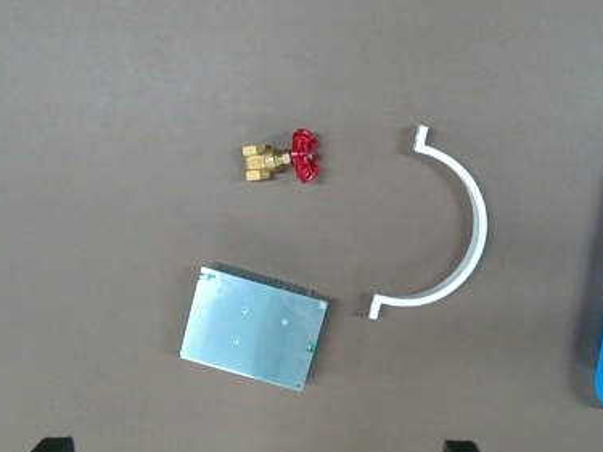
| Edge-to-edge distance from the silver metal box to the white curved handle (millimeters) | 41 |
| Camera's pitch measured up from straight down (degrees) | 8 |
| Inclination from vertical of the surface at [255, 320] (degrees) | 89 |
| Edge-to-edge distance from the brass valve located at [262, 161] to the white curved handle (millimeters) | 115 |
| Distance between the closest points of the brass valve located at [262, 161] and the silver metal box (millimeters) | 85 |
